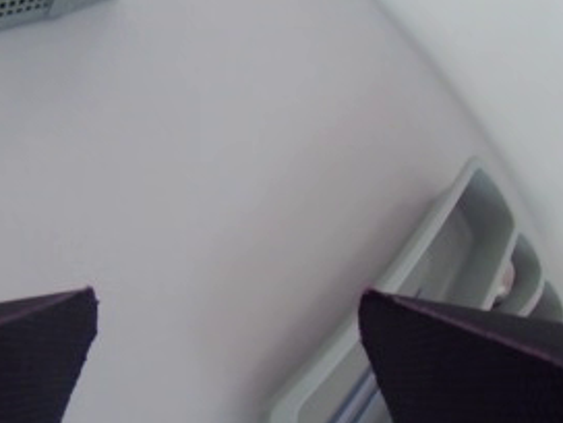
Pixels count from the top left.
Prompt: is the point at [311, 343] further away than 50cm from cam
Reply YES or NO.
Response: NO

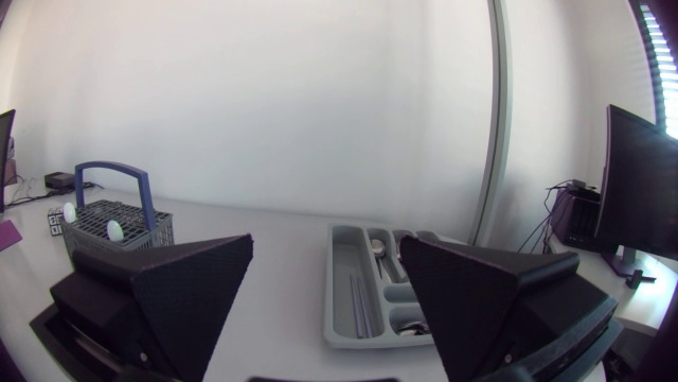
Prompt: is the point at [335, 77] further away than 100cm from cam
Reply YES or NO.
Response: NO

